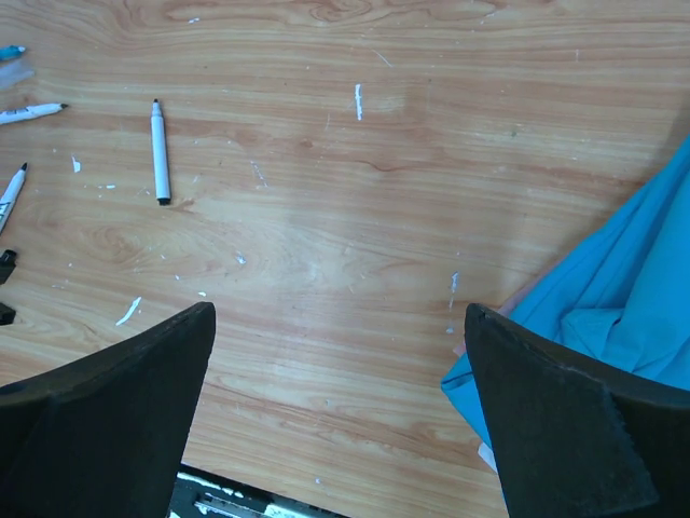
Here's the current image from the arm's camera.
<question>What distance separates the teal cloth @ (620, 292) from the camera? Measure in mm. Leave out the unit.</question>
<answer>226</answer>
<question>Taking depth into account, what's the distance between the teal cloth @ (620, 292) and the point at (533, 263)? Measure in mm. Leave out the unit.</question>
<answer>53</answer>
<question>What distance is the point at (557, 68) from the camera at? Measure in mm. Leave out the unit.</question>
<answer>265</answer>
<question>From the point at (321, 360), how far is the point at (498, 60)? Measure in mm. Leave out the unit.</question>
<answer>238</answer>
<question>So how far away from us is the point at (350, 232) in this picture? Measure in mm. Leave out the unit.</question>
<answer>298</answer>
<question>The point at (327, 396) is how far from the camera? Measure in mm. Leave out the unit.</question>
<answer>302</answer>
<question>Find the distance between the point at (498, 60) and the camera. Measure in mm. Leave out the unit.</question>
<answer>274</answer>
